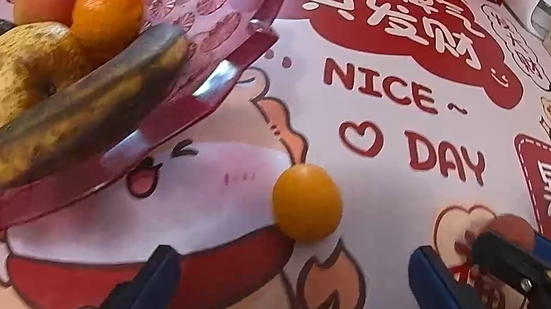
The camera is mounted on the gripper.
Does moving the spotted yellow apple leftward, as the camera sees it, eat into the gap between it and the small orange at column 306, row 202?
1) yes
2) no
2
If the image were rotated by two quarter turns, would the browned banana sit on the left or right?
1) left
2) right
2
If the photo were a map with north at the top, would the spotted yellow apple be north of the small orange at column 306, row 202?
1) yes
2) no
1
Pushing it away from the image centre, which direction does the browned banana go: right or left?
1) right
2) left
2
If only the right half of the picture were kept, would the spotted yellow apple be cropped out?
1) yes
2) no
1
